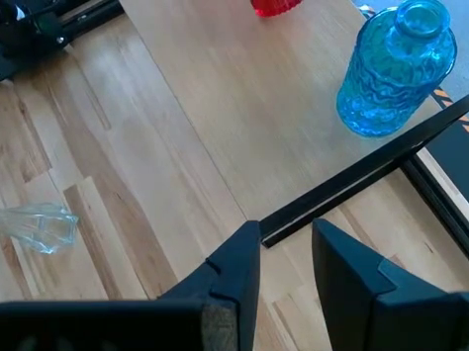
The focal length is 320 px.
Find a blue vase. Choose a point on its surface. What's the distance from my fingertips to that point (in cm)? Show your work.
Where the fingertips would meet: pixel (286, 233), depth: about 10.9 cm
Blue vase: pixel (404, 53), depth: about 19.1 cm
Forward = object depth - fingertip depth = 19.1 - 10.9 = 8.2 cm
Right of the fingertips: about 7.8 cm
Down from the fingertips: about -9.3 cm
Distance = sqrt(forward^2 + right^2 + down^2) = sqrt(8.2^2 + 7.8^2 + (-9.3)^2) = 14.6 cm
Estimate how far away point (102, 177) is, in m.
0.446
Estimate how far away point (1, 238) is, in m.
0.434
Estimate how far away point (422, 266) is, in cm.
38.8
